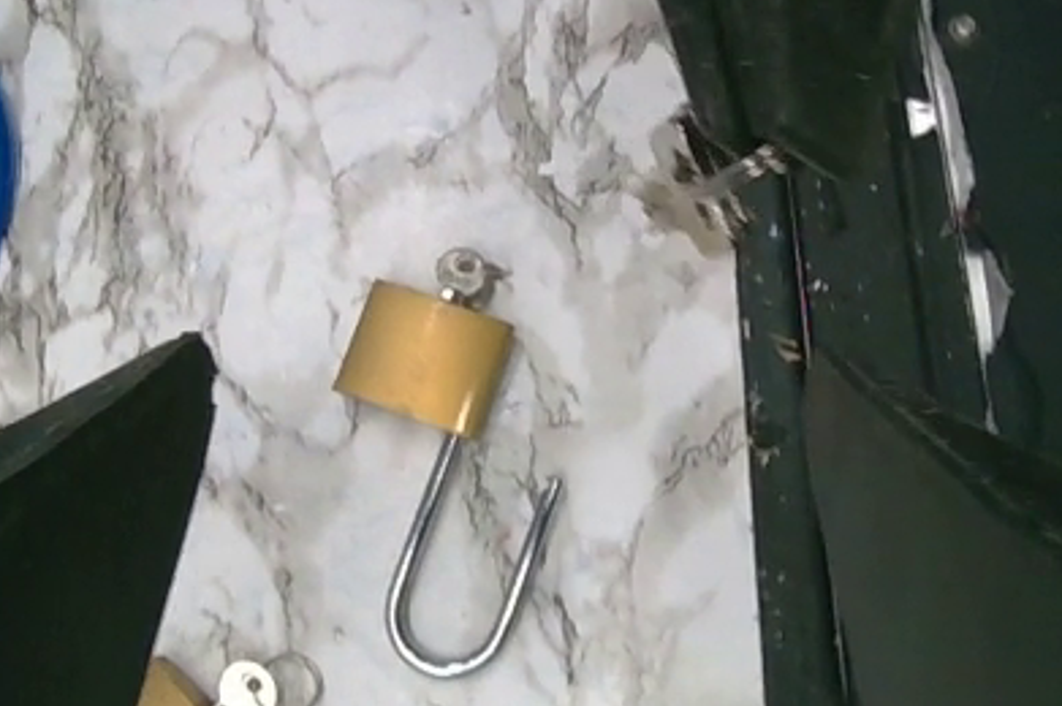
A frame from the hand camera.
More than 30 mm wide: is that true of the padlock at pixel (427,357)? yes
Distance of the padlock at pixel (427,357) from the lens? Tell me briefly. Seen from the camera, the padlock at pixel (427,357) lies at a depth of 0.392 m.
